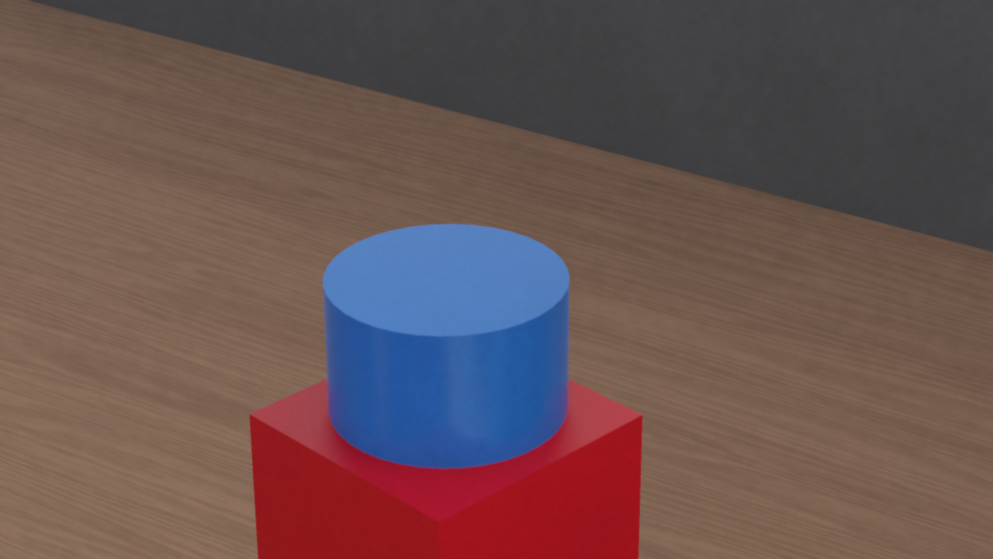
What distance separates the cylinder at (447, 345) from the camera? 37.0 cm.
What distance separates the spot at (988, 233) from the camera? 89.2 cm.
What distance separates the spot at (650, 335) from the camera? 83.6 cm.
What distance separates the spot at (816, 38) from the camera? 90.2 cm.
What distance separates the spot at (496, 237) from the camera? 40.1 cm.
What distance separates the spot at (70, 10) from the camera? 112.9 cm.
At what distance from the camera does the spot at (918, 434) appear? 77.4 cm.
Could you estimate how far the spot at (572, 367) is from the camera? 81.5 cm.
